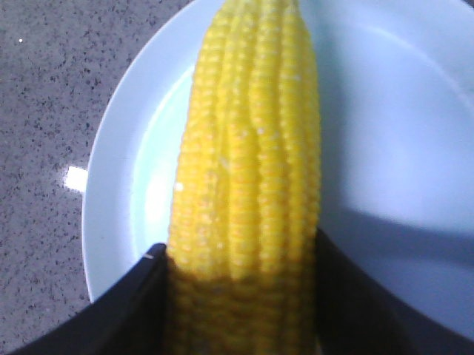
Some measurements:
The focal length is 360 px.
Robot, is the plate at pixel 395,66 under 5 centimetres from your finger tips? Answer yes or no.

no

Give the straight-line distance between the corn at pixel 246,194 and the tool tip. Use cm.

3.1

